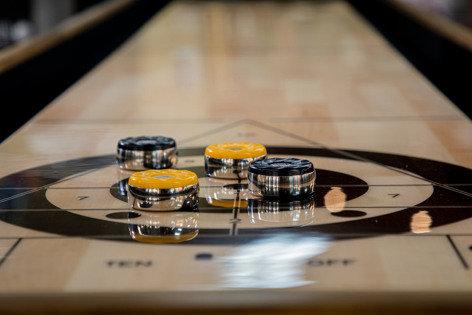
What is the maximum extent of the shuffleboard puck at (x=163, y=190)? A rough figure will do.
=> about 6 centimeters
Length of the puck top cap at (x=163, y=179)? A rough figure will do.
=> about 6 centimeters
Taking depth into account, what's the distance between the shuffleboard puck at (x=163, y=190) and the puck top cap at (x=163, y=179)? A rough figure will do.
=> about 2 centimeters
